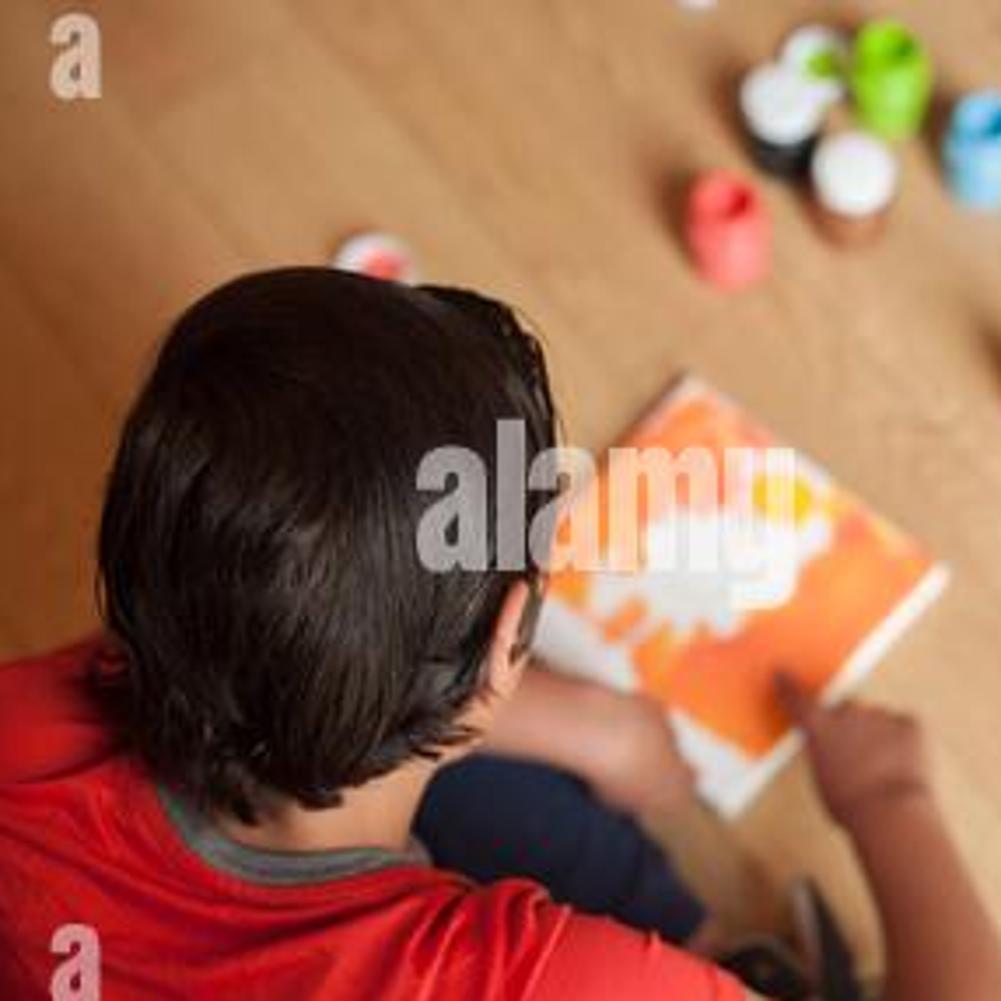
How long do you think the red paint container is, in metres? Use a full sentence.

Physically, the red paint container is about 0.07 m in length.

How long do you think the green paint pot at (x=890, y=78) is, in metres? Use a full sentence.

Physically, the green paint pot at (x=890, y=78) is about 0.07 m in length.

Between the paint pot at (x=985, y=152) and the red t-shirt, what's closest to the camera? Use a full sentence.

In the comparison between the paint pot at (x=985, y=152) and the red t-shirt, the closer to the camera is the red t-shirt.

What width must the gripper clear to close on the green paint pot at (x=890, y=78), in metres? Use a full sentence.

The width of the green paint pot at (x=890, y=78) is 0.05 m.

Okay, the boy seen from above versus the red paint container: which one's closer to the camera? Use a full sentence.

The nearer to the camera, of the boy seen from above and the red paint container, is the boy seen from above.

Do you know how wide the red paint container is, in metres? Use a full sentence.

The real-world width of the red paint container is close to 0.05 m.

